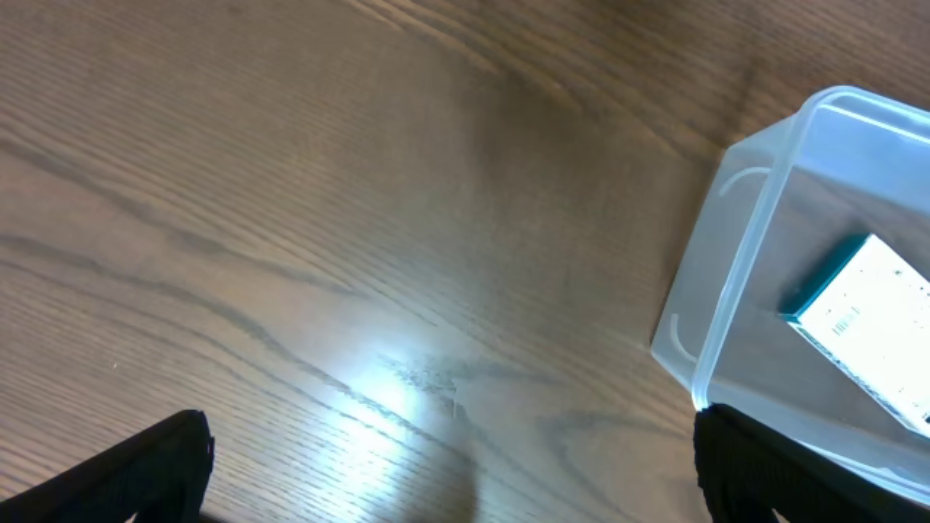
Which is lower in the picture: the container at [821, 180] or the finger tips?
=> The finger tips.
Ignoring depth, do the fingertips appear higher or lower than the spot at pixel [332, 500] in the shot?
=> Higher.
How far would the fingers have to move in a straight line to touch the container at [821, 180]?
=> About 355 millimetres.
